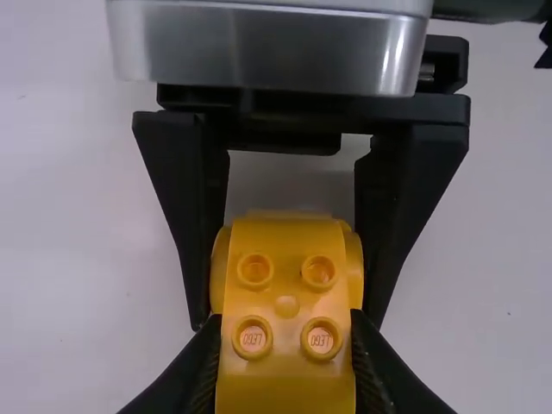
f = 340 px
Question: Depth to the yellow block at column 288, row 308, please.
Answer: 0.086 meters

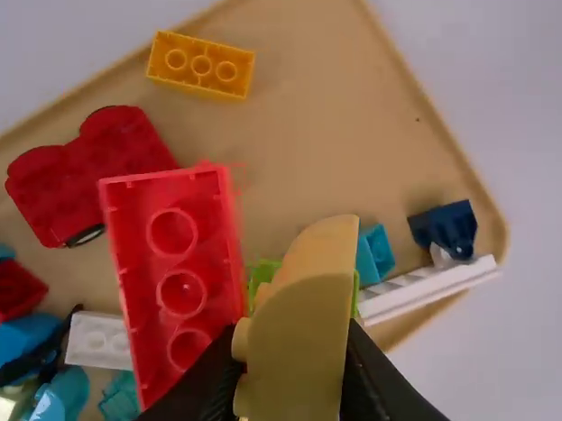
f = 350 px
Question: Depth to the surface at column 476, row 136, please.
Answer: 0.272 meters

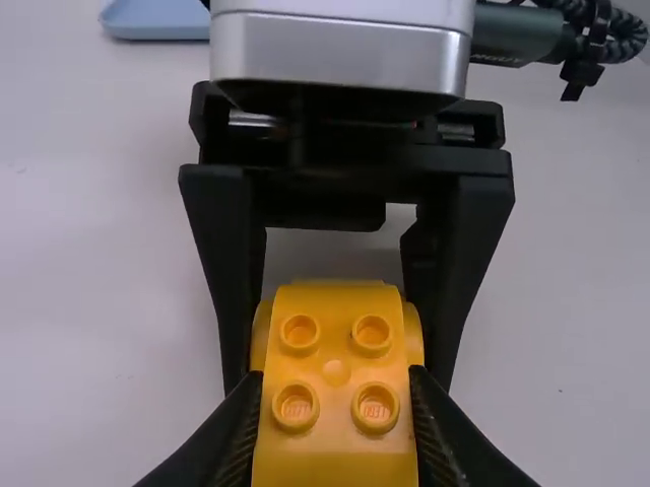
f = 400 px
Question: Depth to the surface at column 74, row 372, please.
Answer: 0.150 meters

